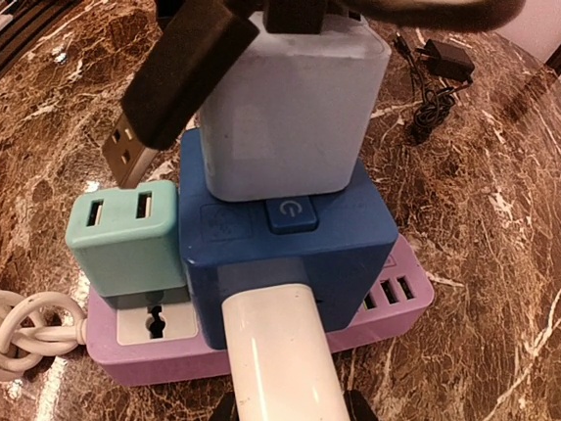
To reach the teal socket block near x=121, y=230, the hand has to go left.
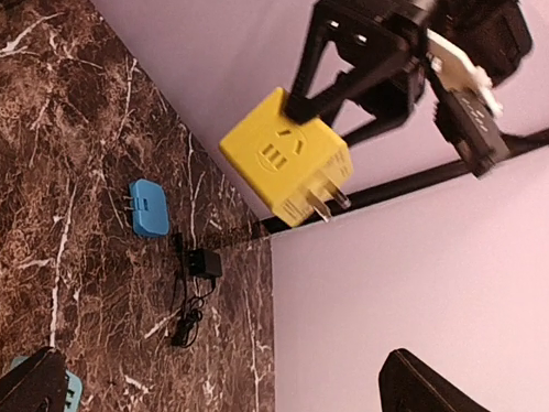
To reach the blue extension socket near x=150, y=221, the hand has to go left.
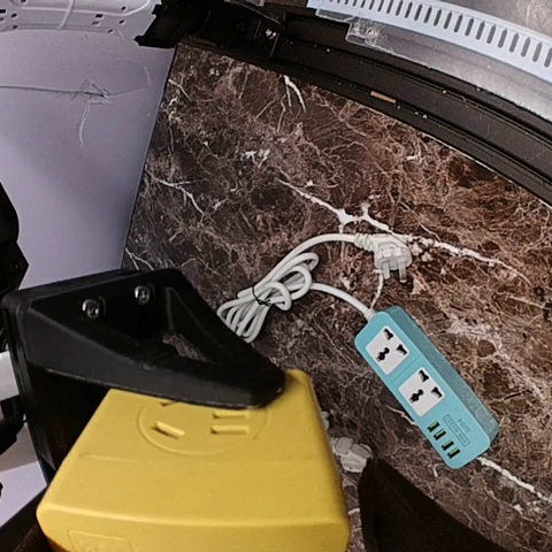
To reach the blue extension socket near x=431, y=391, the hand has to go right.
